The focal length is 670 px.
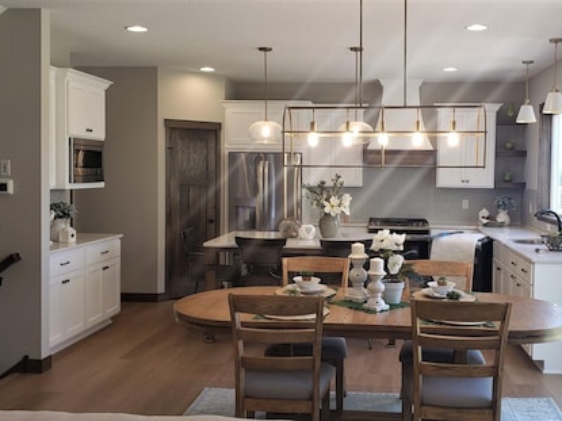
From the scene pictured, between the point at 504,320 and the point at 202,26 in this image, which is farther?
the point at 202,26

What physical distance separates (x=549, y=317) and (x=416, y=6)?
2340 mm

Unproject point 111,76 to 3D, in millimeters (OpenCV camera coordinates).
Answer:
(-1835, -1461, 7471)

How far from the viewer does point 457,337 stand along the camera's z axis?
287 centimetres

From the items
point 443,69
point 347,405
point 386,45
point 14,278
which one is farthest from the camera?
point 443,69

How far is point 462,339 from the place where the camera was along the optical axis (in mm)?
2807

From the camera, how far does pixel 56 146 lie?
220 inches

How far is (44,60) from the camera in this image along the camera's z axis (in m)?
4.87

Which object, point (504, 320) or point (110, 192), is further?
point (110, 192)

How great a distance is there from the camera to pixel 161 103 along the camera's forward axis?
742 cm

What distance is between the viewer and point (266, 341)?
2.98 meters

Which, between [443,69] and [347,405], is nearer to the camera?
[347,405]

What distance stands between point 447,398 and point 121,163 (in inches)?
212

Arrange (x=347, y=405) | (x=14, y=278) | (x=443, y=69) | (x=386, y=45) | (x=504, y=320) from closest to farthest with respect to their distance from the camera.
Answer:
(x=504, y=320), (x=347, y=405), (x=14, y=278), (x=386, y=45), (x=443, y=69)

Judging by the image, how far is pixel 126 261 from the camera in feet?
24.7

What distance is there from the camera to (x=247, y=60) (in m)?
6.79

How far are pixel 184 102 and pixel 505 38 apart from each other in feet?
12.0

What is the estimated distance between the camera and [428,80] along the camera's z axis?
788 centimetres

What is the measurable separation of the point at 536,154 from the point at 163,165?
4.06 meters

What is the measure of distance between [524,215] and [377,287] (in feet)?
16.0

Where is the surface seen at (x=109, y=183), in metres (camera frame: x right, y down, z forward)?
(-1.87, -0.30, 7.50)

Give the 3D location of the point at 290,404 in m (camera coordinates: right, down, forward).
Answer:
(0.04, 0.87, 3.03)

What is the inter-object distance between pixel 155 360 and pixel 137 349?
1.30 feet
